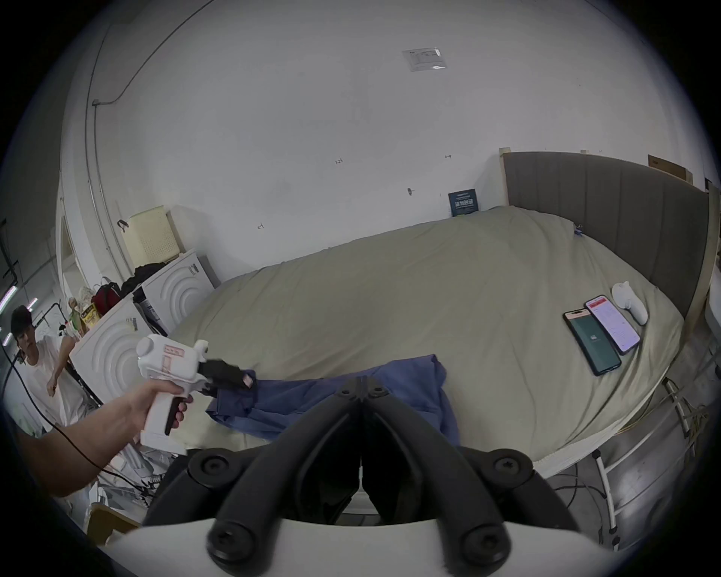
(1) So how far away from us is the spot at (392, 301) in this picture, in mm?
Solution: Depth: 559 mm.
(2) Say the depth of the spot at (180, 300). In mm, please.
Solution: 1105 mm from the camera.
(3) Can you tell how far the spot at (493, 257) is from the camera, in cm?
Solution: The spot at (493, 257) sits about 57.2 cm away.
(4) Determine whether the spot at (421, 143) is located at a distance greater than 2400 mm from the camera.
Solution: No
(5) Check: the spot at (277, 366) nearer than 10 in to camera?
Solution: No
